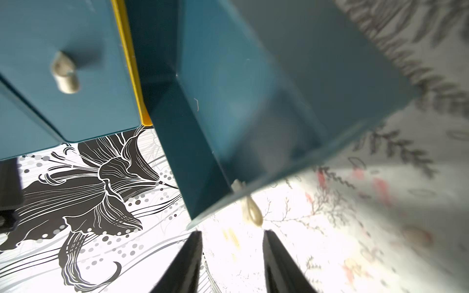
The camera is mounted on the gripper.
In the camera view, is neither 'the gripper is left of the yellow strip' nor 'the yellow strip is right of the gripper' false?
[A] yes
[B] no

[B]

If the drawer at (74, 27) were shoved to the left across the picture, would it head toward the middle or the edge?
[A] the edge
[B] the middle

[A]

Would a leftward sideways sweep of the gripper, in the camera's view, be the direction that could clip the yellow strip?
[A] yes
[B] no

[A]

